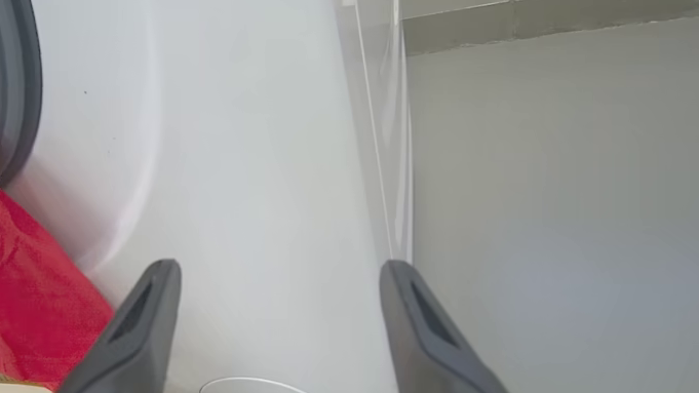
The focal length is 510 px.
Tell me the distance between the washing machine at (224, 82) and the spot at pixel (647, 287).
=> I get 47.5 cm.
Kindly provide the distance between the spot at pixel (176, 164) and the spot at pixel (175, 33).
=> My estimate is 6.5 cm.
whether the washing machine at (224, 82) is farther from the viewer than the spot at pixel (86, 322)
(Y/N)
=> N
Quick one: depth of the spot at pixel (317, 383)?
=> It's 33.8 cm away.
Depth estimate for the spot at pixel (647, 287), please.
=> About 51.2 cm.
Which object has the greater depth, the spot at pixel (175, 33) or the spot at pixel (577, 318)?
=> The spot at pixel (577, 318) is more distant.
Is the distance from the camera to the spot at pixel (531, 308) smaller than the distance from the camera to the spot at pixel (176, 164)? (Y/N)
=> N
